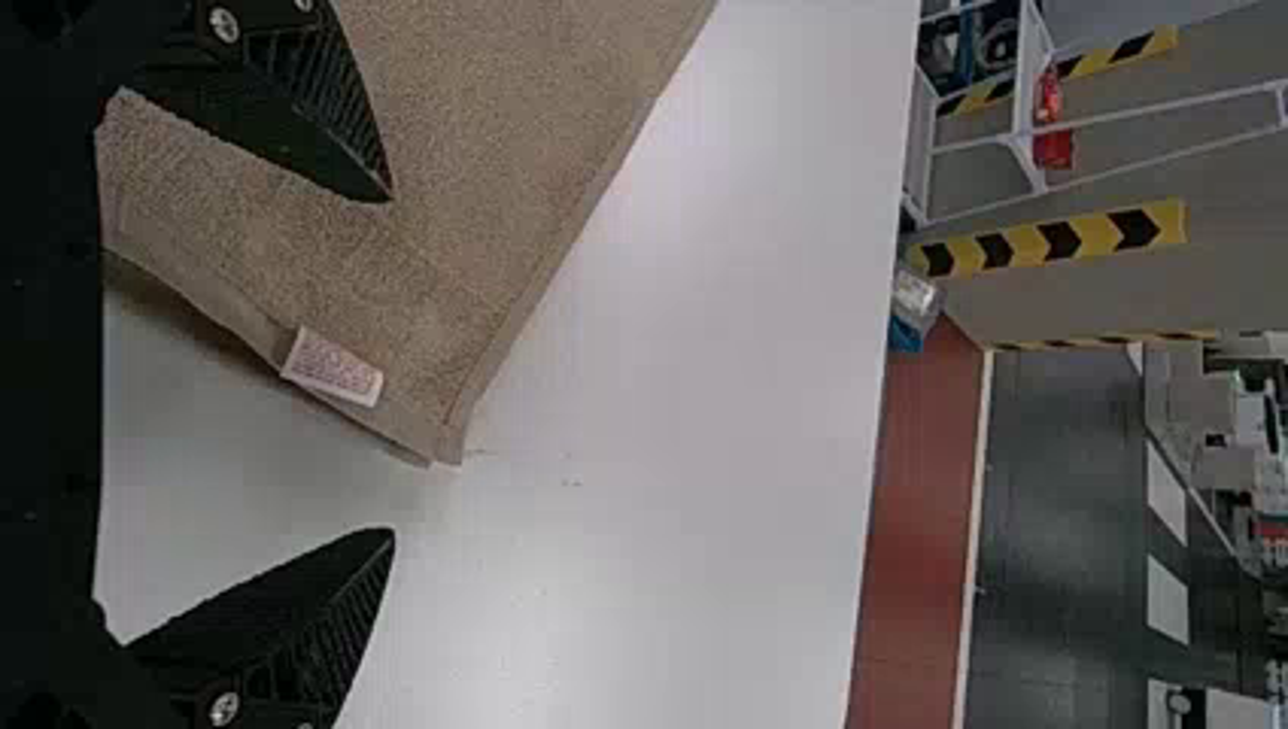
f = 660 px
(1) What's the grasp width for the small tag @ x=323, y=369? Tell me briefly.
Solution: Edge to edge, the small tag @ x=323, y=369 spans 0.015 m.
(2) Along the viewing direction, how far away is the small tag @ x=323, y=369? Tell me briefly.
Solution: The distance from the camera to the small tag @ x=323, y=369 is 0.197 m.
